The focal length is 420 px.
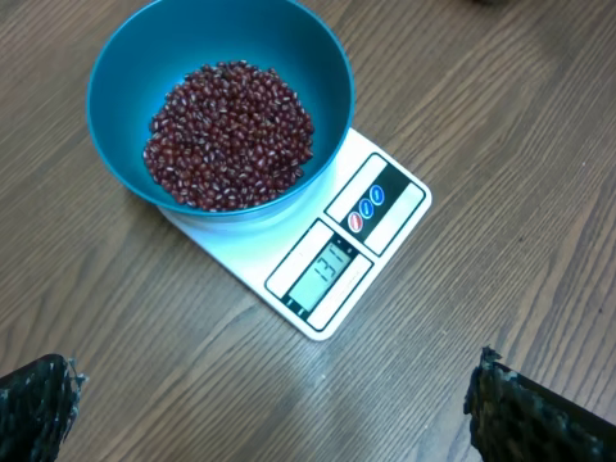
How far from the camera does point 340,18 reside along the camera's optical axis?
1.327ft

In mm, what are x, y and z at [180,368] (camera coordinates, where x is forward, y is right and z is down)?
(301, -95, 102)

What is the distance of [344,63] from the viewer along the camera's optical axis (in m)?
0.269

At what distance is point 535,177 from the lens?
0.367 m

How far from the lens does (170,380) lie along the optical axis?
299 millimetres

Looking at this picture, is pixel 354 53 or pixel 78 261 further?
pixel 354 53

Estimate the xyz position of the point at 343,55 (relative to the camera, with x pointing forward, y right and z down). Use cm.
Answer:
(27.0, 2.2, -11.3)

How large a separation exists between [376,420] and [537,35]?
38.1cm

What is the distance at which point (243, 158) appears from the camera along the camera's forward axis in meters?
0.295

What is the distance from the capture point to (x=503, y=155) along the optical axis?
1.218ft

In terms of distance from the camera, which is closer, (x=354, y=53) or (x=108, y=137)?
(x=108, y=137)

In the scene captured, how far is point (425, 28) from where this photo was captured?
407 mm

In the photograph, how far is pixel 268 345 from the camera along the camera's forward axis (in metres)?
0.311

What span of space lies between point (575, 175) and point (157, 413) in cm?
38.9

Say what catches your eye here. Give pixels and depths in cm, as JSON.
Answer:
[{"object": "flat white scale", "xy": [236, 250], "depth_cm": 30.6}, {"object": "deep blue bowl", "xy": [248, 31], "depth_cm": 30.8}]

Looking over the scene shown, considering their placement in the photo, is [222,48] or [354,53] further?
[354,53]

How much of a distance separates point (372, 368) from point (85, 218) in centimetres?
25.8

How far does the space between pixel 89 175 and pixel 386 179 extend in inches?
9.79
